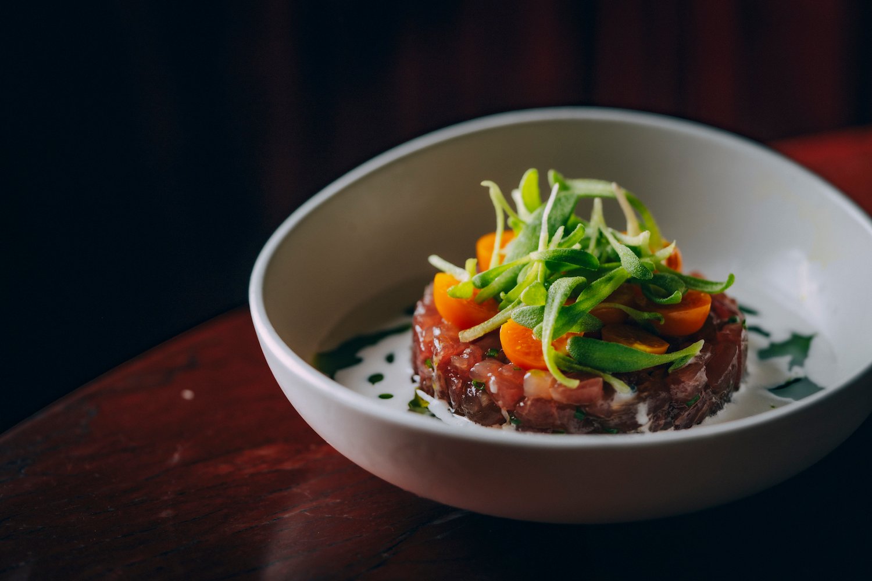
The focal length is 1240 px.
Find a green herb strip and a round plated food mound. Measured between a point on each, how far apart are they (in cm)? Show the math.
Green herb strip: at (626, 356), depth ≈ 31.7 cm
Round plated food mound: at (590, 400), depth ≈ 31.9 cm
Gap across the image ≈ 1.4 cm
Depth gap = 31.9 − 31.7 = 0.2 cm
Total distance = √(gap across the image² + depth gap²) = √(1.4² + 0.2²) = 1.4 cm
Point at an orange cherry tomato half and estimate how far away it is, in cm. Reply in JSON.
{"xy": [528, 345], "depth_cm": 32.8}
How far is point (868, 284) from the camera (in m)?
0.37
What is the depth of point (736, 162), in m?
0.43
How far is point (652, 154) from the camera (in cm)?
44.0
